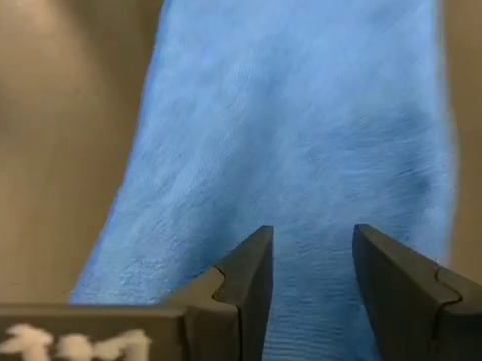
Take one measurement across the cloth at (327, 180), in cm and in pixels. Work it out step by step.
Actual size: about 13.7 cm
Opposite edges: (124, 180), (455, 180)
Apparent size = 455 - 124 = 331 px
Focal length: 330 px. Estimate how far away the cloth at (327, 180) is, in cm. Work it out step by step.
Depth = focal length * actual size / apparent size = 330 * 13.7 / 331 = 13.7 cm
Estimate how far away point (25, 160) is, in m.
0.152
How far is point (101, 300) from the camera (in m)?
0.122
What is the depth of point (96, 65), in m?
0.171
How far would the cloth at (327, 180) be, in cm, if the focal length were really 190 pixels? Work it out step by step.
Depth = focal length * actual size / apparent size = 190 * 13.7 / 331 = 7.9 cm
